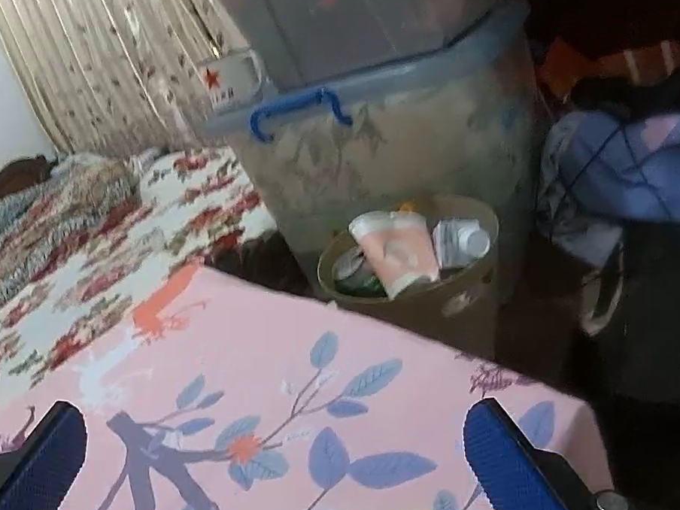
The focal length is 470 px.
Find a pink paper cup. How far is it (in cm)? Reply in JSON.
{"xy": [399, 253], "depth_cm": 44.2}
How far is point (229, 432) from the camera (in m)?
0.360
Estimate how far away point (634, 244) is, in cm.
56.2
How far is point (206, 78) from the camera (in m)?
0.680
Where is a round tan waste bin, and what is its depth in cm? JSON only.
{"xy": [469, 299], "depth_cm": 44.6}
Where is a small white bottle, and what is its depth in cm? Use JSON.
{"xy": [459, 241], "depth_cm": 43.2}
